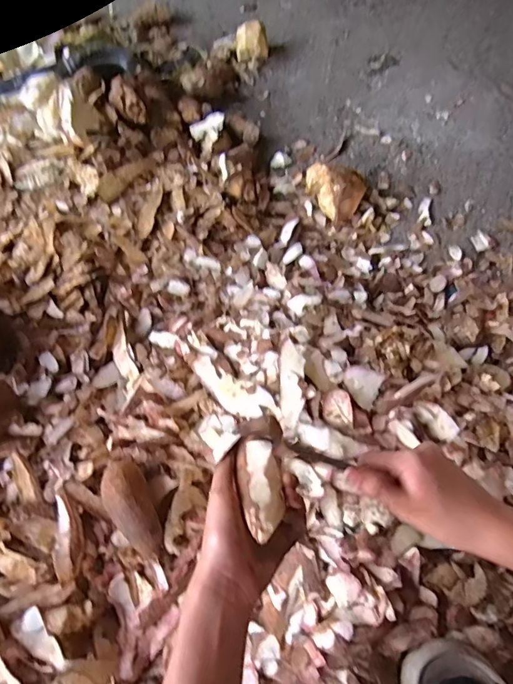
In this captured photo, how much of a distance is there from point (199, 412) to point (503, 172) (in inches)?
25.77

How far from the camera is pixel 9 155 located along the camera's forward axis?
71.2 cm

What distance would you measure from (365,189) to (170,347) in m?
0.424

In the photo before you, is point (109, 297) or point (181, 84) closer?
point (109, 297)

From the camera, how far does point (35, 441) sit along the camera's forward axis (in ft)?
1.794

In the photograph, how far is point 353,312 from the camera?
2.128 ft

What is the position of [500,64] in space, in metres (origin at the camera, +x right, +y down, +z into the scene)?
(0.465, -0.529, 0.899)

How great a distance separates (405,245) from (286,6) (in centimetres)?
66.4

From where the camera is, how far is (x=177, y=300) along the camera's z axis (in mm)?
671

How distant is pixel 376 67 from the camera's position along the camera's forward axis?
3.046ft

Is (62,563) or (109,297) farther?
(109,297)

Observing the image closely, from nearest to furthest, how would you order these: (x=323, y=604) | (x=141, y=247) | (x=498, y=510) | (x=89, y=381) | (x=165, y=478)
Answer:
(x=498, y=510), (x=323, y=604), (x=165, y=478), (x=89, y=381), (x=141, y=247)

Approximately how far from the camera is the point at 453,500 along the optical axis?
340 mm

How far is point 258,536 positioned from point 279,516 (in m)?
0.025

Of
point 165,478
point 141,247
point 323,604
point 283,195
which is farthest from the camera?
point 283,195

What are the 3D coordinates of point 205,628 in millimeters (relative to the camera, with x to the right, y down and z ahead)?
(-33, 187, 307)

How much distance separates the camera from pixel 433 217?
767mm

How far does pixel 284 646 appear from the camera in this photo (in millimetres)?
480

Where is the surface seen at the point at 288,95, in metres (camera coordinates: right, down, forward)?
(0.063, -0.483, 0.924)

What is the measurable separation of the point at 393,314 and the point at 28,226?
0.534m

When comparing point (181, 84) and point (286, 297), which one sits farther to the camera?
point (181, 84)

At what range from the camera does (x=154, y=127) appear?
0.785 meters

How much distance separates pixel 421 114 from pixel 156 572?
2.808 feet
